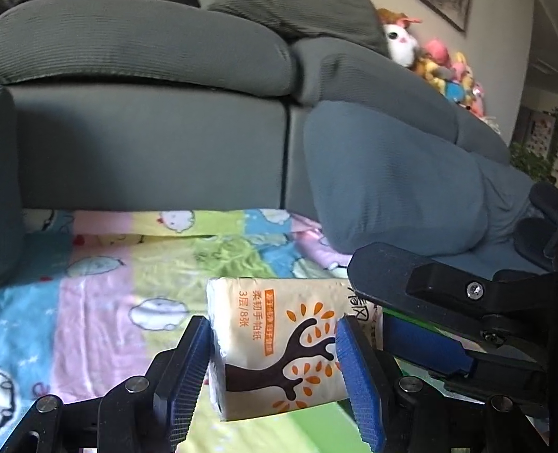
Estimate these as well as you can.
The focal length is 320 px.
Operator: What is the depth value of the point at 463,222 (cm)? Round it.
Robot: 80 centimetres.
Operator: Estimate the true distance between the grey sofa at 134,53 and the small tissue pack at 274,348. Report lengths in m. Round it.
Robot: 0.59 metres.
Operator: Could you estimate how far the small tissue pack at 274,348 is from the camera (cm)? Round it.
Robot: 10 centimetres.
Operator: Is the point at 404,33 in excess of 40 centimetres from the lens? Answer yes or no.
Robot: Yes.
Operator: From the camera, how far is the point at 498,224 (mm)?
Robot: 1044 millimetres.
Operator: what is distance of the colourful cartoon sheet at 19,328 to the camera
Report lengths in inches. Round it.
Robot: 11 inches.
